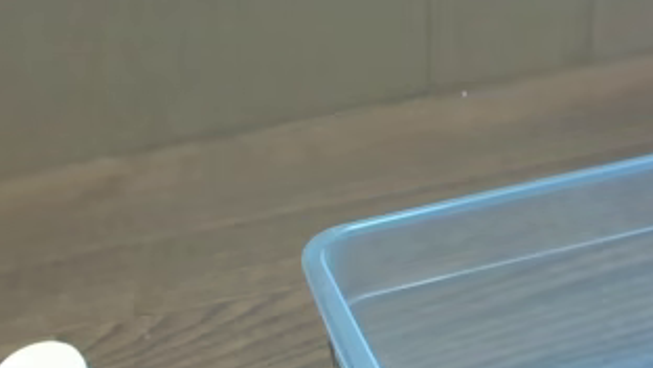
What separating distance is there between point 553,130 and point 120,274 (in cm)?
34.5

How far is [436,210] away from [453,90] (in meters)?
0.39

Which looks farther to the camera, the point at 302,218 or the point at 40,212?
the point at 40,212

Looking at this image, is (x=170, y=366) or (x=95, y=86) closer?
(x=170, y=366)

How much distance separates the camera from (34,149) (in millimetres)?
579

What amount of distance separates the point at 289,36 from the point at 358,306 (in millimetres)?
364

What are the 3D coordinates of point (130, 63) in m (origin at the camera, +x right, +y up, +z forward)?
(-0.168, 0.103, 0.570)

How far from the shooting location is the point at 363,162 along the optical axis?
1.780 feet

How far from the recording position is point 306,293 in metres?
0.40

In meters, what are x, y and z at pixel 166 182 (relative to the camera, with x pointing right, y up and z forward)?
(-0.130, 0.001, 0.542)

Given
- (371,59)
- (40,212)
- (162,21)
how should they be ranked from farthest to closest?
(371,59)
(162,21)
(40,212)

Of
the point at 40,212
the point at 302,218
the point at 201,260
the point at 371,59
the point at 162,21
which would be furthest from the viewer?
the point at 371,59

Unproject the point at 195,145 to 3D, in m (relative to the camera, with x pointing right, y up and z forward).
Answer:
(-0.117, 0.034, 0.600)

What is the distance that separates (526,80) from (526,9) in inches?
2.42

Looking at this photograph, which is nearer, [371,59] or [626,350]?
[626,350]

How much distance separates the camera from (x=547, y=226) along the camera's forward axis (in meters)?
0.29

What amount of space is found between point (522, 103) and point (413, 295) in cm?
36.3

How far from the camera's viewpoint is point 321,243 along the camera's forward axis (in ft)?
0.87

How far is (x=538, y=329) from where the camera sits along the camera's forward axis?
31.8cm

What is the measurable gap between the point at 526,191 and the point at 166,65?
38.2cm

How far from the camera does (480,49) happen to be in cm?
64.4

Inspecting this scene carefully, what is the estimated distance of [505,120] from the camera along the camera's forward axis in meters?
0.58

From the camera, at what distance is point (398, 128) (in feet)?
1.93
